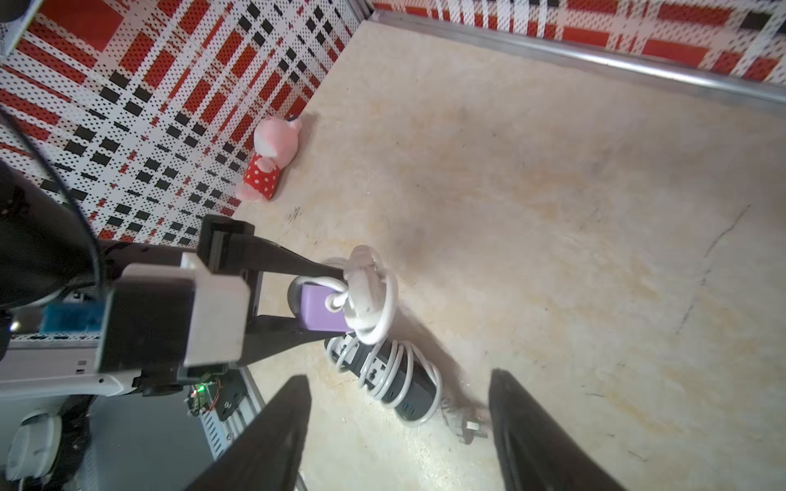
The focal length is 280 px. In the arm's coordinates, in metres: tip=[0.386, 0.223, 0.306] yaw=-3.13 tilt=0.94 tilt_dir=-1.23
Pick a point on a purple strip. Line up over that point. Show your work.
Purple strip: at (319, 311)
Going straight down, the gripper lands at: (494, 376)
Error right in the picture ≈ -0.094 m
Error up in the picture ≈ 0.045 m
Picture right, in the arm's axes = (cos(yaw), sin(yaw)) = (cos(-3.13), sin(-3.13)) = (-1.000, -0.012)
Picture up, in the arm's axes = (-sin(yaw), cos(yaw)) = (0.012, -1.000)
Move = error right × picture right + error up × picture up = -0.094 × (-1.000, -0.012) + 0.045 × (0.012, -1.000) = (0.095, -0.044) m
New position = tip + move = (0.386, 0.223) + (0.095, -0.044) = (0.481, 0.179) m
Distance to move = √(0.095² + (-0.044)²) = 0.105 m
Lined up before the move (within 0.02 m)? 0.105 ≥ 0.02, so no
